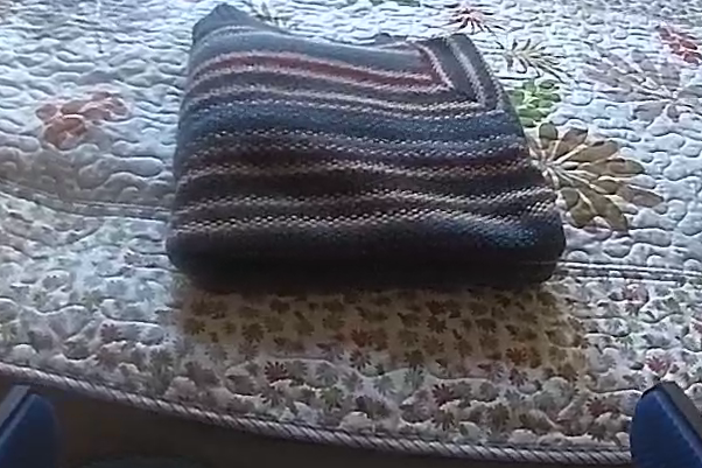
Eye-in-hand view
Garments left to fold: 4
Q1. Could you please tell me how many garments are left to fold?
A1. There are 4 garments left to fold.

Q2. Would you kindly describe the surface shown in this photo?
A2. It is a light quilted cover with a floral pattern.

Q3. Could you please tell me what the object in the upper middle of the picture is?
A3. A folded knit garment

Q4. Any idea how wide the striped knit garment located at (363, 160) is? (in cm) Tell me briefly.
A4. Roughly 24.3 centimetres.

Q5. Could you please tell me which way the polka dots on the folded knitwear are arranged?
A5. It has stripes, not polka dots.

